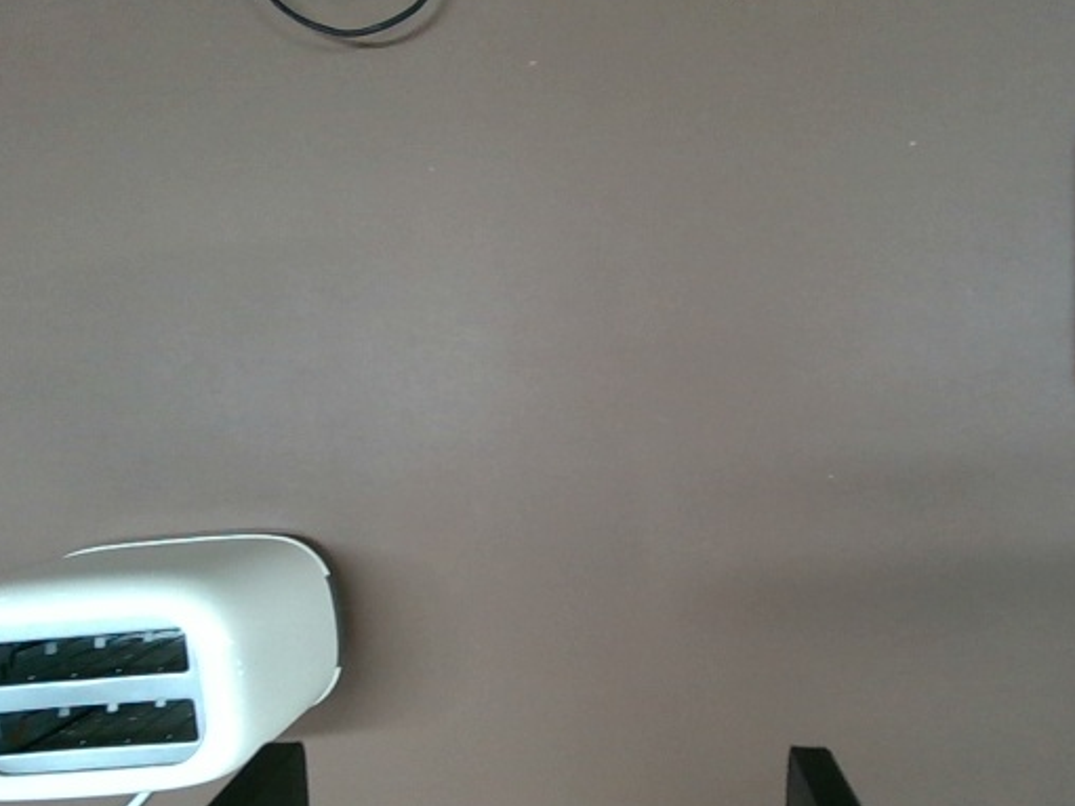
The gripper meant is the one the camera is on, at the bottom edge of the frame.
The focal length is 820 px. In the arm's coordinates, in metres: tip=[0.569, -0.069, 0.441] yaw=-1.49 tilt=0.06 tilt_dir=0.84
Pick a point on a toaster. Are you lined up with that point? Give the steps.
Toaster: at (127, 670)
Where the gripper would land: (608, 542)
Error right in the picture: about -0.297 m
Error up in the picture: about -0.062 m
Picture right, in the arm's axes = (cos(yaw), sin(yaw)) = (cos(-1.49), sin(-1.49)) = (0.081, -0.997)
Picture up, in the arm's axes = (-sin(yaw), cos(yaw)) = (0.997, 0.081)
Move = error right * picture right + error up * picture up = -0.297 * (0.081, -0.997) + (-0.062) * (0.997, 0.081) = (-0.086, 0.291) m
New position = tip + move = (0.569, -0.069) + (-0.086, 0.291) = (0.483, 0.222) m
Length of the move = sqrt((-0.086)^2 + 0.291^2) = 0.303 m
Lined up (within 0.02 m)? 0.303 >= 0.02, so no
